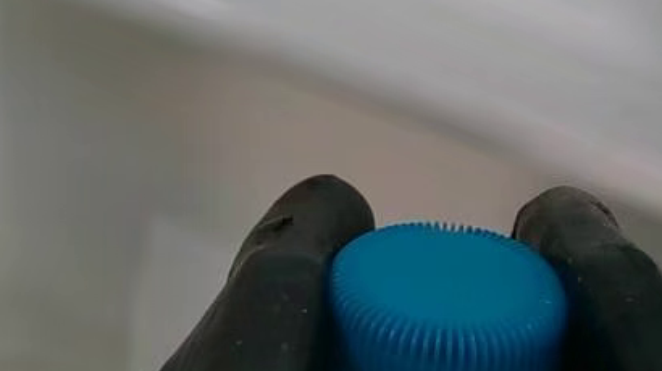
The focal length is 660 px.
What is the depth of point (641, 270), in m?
0.072
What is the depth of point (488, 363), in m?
0.068
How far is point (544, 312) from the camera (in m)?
0.072
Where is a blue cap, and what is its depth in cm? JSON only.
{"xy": [451, 313], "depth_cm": 7.1}
